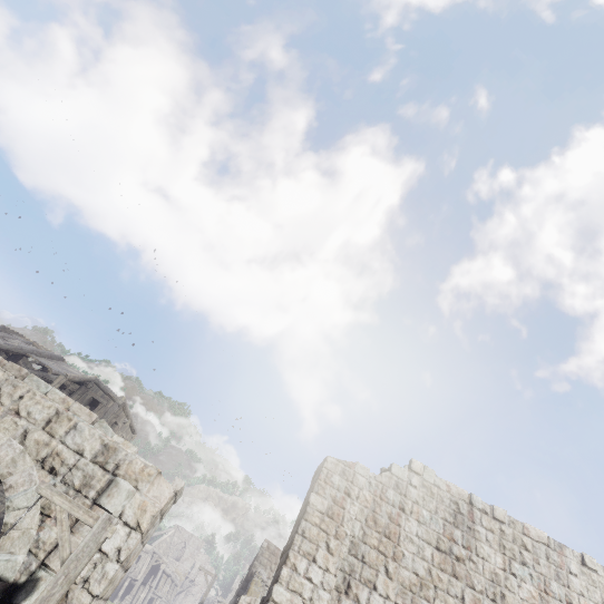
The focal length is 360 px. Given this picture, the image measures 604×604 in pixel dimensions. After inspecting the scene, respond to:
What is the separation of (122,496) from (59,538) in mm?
2168

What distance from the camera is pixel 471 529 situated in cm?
1012

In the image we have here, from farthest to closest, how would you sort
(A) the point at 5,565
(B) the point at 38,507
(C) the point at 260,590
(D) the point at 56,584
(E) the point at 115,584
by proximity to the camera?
(C) the point at 260,590, (E) the point at 115,584, (B) the point at 38,507, (A) the point at 5,565, (D) the point at 56,584

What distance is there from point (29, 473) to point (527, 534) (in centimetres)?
1337

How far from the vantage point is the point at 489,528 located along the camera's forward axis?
10.2 m

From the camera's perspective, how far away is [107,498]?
26.3ft

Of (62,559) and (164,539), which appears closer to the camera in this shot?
(62,559)

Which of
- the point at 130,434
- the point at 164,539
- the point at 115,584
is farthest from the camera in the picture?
the point at 164,539

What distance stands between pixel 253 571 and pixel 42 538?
16855 millimetres

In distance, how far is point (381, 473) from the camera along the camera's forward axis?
1116 centimetres

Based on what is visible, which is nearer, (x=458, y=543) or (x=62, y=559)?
(x=62, y=559)

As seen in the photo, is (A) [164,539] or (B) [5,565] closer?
(B) [5,565]

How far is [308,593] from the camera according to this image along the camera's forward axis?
8067mm

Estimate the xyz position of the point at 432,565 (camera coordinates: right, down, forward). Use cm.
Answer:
(352, 709, 926)

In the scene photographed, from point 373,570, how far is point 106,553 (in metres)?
6.33

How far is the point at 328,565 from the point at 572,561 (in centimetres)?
758

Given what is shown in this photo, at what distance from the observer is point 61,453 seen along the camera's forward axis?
335 inches

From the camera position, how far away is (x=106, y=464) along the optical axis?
862 cm

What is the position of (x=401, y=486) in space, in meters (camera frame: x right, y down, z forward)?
(3.02, 5.58, 10.48)

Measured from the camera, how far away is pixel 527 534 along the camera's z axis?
405 inches

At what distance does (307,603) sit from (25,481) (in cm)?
683

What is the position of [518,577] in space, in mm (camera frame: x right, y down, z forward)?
(6014, 7663, 9500)

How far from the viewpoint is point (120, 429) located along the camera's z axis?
2179 cm
